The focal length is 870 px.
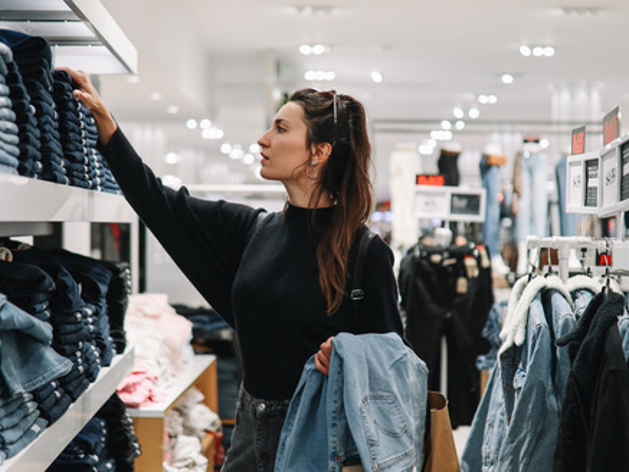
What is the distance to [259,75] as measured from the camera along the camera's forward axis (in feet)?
41.0

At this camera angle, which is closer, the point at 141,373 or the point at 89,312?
the point at 89,312

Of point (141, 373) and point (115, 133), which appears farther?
point (141, 373)

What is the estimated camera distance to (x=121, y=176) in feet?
7.13

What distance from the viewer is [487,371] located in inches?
198

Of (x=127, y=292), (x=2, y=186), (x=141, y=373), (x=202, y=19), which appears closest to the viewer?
(x=2, y=186)

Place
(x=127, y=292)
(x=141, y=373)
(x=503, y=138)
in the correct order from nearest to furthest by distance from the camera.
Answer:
(x=127, y=292)
(x=141, y=373)
(x=503, y=138)

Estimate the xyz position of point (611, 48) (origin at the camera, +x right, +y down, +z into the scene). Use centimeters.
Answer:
(354, -224, 1058)

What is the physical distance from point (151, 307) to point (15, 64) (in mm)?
2426

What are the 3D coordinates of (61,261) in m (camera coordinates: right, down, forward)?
(-0.63, 0.06, 2.12)

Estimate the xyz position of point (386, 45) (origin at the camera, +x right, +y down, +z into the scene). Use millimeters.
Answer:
(848, -2256, 10375)

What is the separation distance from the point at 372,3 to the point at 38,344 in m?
7.41

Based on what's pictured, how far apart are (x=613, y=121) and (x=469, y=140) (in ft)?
56.6

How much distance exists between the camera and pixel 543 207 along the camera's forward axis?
883 cm

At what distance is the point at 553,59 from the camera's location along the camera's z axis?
1132 cm

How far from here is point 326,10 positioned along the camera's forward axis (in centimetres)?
870

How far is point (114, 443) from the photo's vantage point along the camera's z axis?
7.80 ft

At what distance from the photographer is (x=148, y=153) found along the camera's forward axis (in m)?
12.2

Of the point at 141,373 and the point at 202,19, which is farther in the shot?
the point at 202,19

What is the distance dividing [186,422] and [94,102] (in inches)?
89.6

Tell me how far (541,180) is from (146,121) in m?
5.91

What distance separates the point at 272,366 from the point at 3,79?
0.99 metres

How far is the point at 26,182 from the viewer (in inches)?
55.7
